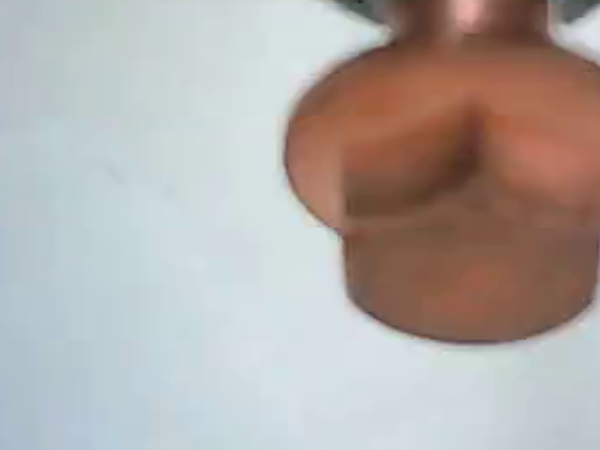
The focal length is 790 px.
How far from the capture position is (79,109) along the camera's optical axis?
0.166 m

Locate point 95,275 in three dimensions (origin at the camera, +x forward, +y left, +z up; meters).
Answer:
(0.191, 0.050, -0.012)

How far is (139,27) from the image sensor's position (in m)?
0.156

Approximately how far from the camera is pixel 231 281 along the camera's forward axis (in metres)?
0.192

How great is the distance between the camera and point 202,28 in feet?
0.511

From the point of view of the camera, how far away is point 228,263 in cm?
18.9

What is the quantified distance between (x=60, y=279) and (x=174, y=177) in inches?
1.65

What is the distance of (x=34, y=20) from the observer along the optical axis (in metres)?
0.155

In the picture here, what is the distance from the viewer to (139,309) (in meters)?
0.197

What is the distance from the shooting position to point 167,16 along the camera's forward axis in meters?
0.155

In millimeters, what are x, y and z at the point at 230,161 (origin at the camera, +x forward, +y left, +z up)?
(173, 15, 14)
